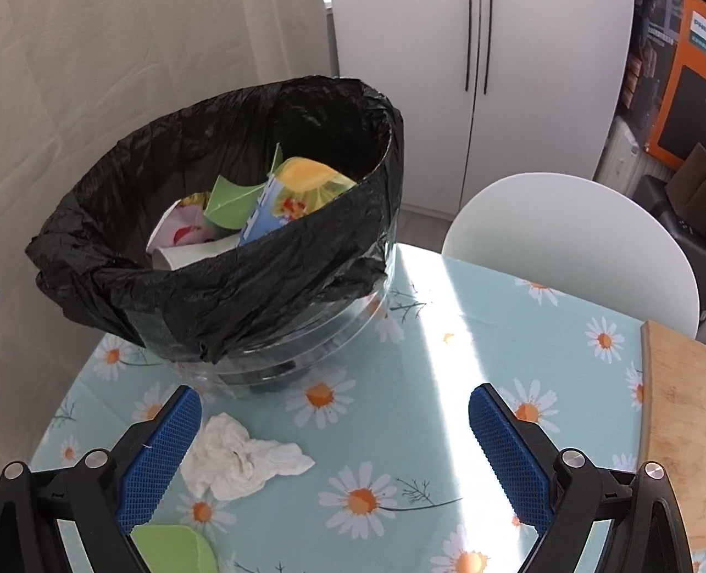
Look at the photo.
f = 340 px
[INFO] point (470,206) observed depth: 15.4 inches.
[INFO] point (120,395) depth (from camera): 11.0 inches.
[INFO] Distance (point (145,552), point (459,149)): 53.6 inches.
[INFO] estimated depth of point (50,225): 5.4 inches.
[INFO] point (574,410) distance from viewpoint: 9.7 inches.
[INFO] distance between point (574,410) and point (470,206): 10.3 inches.
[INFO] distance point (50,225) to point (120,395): 8.5 inches.
